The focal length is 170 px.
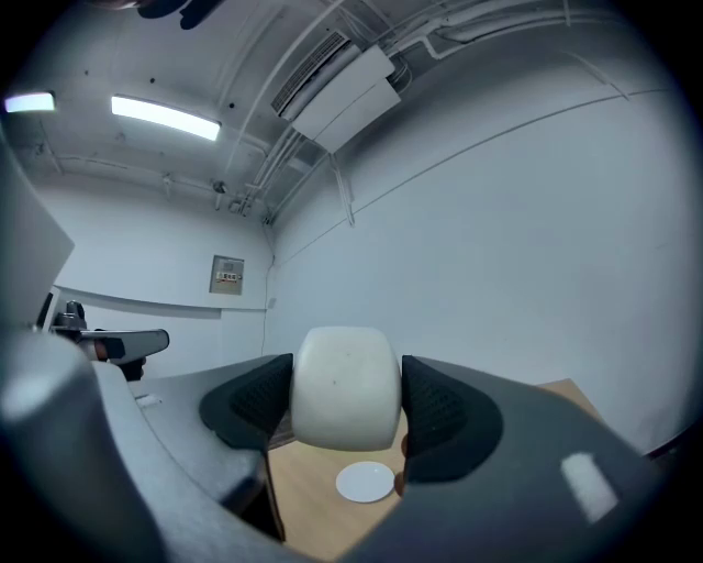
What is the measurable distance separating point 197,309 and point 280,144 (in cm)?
210.5

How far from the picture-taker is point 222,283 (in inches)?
72.37

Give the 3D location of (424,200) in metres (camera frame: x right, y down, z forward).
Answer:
(0.458, -0.478, 0.912)

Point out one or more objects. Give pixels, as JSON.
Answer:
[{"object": "counter", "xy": [313, 496]}, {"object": "saucer", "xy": [365, 481]}, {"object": "cup", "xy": [346, 388]}]

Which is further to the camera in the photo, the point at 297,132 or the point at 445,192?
the point at 297,132

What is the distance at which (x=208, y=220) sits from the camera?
1.798 metres

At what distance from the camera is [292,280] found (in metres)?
1.892

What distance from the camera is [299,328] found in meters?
1.666

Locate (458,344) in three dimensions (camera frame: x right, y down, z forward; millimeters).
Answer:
(531, 322, 694)

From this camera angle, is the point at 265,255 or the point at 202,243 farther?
the point at 265,255

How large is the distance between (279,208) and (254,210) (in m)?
0.404

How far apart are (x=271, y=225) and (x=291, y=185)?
2.631 feet

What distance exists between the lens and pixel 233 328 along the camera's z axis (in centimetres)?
182.5

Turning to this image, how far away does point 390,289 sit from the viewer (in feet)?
3.313

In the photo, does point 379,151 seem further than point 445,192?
Yes

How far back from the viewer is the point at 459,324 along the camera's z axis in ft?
2.324

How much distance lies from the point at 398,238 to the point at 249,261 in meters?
2.086

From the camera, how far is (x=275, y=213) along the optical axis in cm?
234.1
